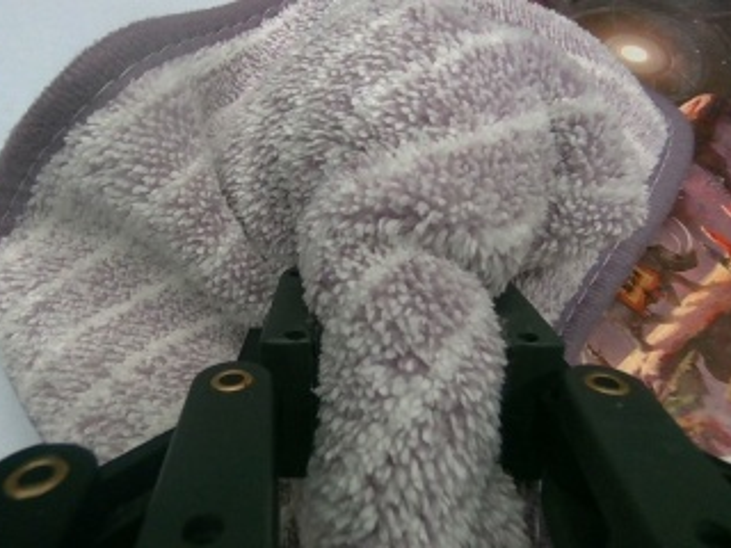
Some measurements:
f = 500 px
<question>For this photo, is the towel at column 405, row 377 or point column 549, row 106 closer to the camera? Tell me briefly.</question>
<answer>The towel at column 405, row 377 is in front.</answer>
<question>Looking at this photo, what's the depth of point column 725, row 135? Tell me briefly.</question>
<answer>Depth: 15.6cm.</answer>
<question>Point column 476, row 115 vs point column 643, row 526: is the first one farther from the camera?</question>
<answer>Yes</answer>
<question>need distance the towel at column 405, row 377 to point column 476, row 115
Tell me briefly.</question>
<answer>Just about 4.6cm.</answer>
